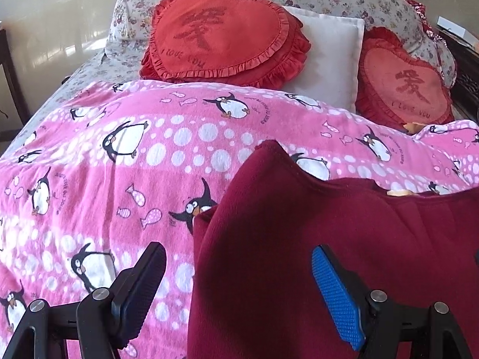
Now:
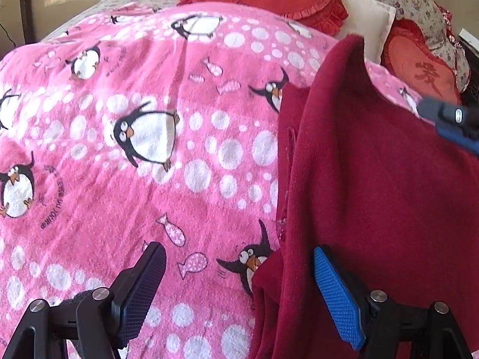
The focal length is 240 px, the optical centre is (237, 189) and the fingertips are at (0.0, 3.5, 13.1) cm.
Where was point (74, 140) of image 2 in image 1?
[47, 272]
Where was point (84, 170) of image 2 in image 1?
[59, 299]
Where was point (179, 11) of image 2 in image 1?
[113, 118]
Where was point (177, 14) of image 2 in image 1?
[110, 123]
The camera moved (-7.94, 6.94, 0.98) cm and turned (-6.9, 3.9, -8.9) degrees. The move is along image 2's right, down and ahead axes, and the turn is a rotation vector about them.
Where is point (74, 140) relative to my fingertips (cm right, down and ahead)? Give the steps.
Same point in image 1: (47, 272)
Lens distortion: too large to triangulate
Estimated depth ≈ 15.2 cm
Right of the camera ≈ -12.6 cm
Down from the camera ≈ -3.8 cm
Offset = (right, down, depth) − fingertips = (-12.6, -3.8, 15.2) − (0.0, 3.5, 13.1) = (-12.6, -7.3, 2.1) cm
Between the fingers? no
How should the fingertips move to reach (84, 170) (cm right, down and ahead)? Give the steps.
Same point in image 1: (59, 299)
Lens distortion: too large to triangulate
Estimated depth ≈ 14.7 cm
Right of the camera ≈ -10.9 cm
Down from the camera ≈ -1.3 cm
Offset = (right, down, depth) − fingertips = (-10.9, -1.3, 14.7) − (0.0, 3.5, 13.1) = (-10.9, -4.8, 1.6) cm
Between the fingers? no
